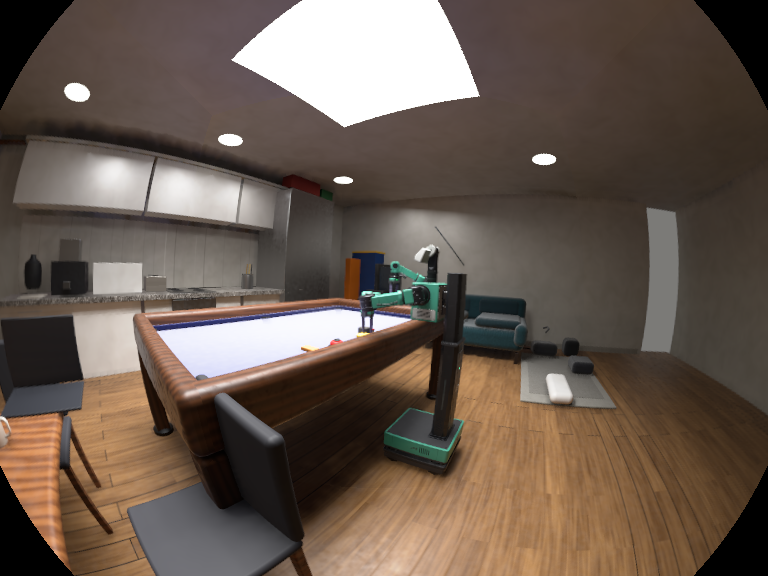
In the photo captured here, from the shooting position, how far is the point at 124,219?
7.098 feet

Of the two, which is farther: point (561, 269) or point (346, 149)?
point (561, 269)

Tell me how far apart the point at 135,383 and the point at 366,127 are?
12.966 ft

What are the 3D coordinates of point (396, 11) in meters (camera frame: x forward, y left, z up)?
(0.958, -0.082, 1.817)

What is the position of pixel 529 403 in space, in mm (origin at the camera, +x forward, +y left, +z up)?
(2148, -1502, -1192)

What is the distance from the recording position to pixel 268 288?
401.1cm

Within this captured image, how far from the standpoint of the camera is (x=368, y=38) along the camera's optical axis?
4.053ft

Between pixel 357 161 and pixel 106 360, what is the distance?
14.573 ft

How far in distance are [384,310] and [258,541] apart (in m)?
2.368

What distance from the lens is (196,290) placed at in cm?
279.5

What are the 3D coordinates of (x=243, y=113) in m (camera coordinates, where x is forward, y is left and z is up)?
(2.081, 1.576, 1.957)

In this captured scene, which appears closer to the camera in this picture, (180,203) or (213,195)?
(180,203)

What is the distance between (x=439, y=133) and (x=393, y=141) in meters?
0.632

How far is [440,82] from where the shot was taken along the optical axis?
5.648ft

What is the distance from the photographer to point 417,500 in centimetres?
106.9

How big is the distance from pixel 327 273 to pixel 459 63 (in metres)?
4.055

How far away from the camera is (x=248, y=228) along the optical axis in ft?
12.938

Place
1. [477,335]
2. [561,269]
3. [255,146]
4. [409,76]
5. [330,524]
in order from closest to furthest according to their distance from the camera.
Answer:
[330,524] < [409,76] < [255,146] < [477,335] < [561,269]

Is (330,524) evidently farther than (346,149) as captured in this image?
No

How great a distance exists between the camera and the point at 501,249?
182.03 inches

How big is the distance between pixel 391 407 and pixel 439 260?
3.679m

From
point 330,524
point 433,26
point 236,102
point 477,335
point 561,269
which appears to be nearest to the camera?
point 330,524

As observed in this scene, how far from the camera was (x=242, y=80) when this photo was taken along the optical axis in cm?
153.7
